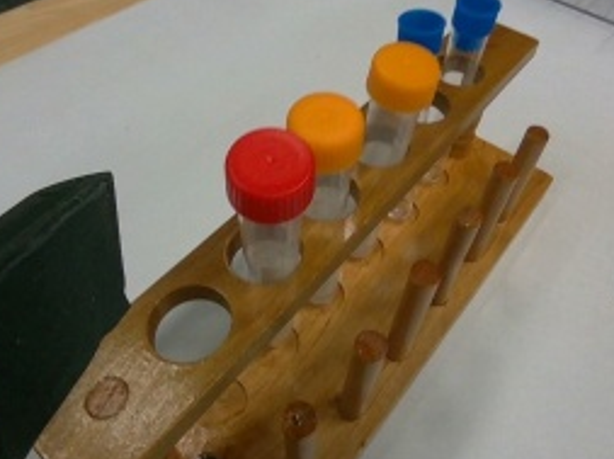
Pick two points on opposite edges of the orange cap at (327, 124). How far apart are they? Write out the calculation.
Actual span ≈ 2.1 cm
Endpoints: (309, 96), (353, 163)
Span in the image = √((353 − 309)² + (163 − 96)²) = 80 px
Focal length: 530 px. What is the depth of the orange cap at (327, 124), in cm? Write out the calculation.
Depth = focal length × actual span ÷ span in the image = 530 × 2.1 ÷ 80 = 13.9 cm
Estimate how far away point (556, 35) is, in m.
0.398
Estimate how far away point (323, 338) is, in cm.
21.4
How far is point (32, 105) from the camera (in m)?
0.326
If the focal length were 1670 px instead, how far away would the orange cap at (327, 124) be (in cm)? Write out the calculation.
Depth = focal length × actual span ÷ span in the image = 1670 × 2.1 ÷ 80 = 43.8 cm
